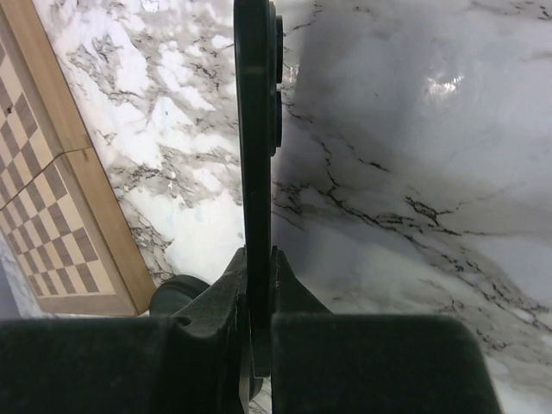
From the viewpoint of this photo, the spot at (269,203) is 10 cm away.
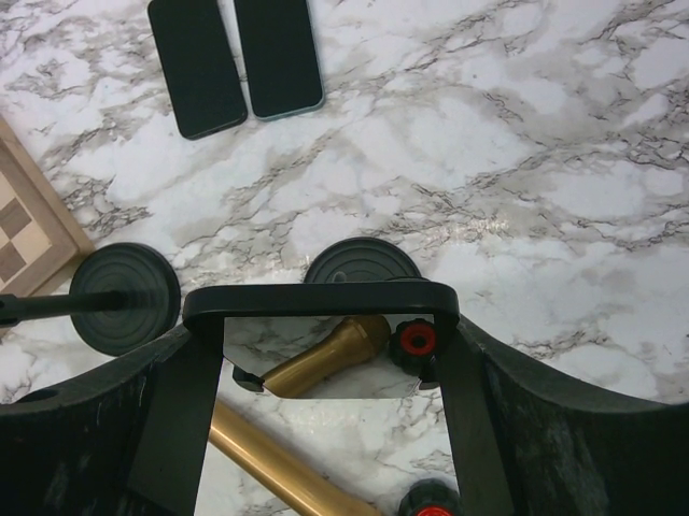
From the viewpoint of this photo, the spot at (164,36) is 41 cm away.
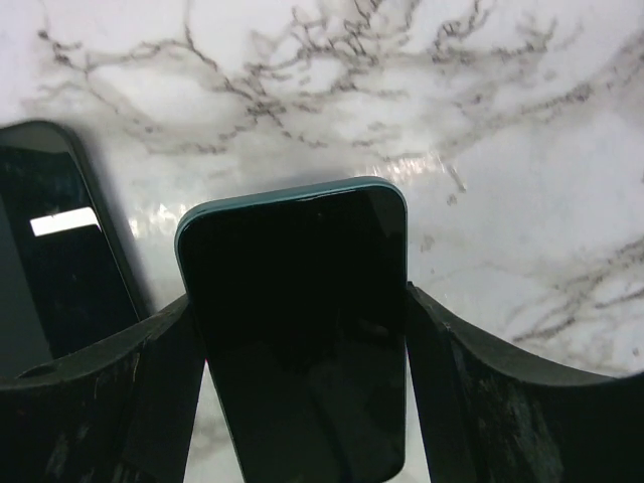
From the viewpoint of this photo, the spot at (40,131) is 14 cm away.
